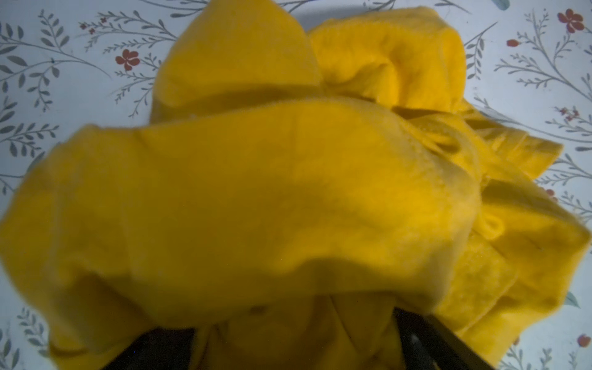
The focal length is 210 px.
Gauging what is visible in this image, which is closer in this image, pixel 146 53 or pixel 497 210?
pixel 497 210

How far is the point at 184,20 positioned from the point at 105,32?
0.05m

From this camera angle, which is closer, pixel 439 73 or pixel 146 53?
pixel 439 73

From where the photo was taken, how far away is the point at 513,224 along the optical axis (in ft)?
0.32

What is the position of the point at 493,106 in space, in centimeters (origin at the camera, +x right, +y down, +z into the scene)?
(13.3, -5.0, 14.0)

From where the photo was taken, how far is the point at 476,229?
97 mm

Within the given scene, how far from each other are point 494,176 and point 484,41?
0.337ft

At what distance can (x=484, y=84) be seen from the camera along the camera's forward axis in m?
0.14

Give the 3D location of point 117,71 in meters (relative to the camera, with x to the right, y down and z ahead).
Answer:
(-0.120, -0.071, 0.138)

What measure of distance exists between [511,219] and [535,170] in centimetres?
4.0

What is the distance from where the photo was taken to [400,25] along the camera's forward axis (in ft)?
0.32

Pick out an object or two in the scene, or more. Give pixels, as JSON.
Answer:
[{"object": "cloth", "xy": [256, 192]}]

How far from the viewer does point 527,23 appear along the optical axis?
0.15 metres

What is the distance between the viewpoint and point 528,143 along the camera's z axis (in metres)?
0.12

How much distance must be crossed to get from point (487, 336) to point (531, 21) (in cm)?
20.0

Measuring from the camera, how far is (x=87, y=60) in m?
0.14

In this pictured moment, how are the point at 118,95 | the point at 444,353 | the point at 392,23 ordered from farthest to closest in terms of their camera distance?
the point at 118,95
the point at 392,23
the point at 444,353

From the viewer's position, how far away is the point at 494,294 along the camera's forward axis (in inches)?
3.46
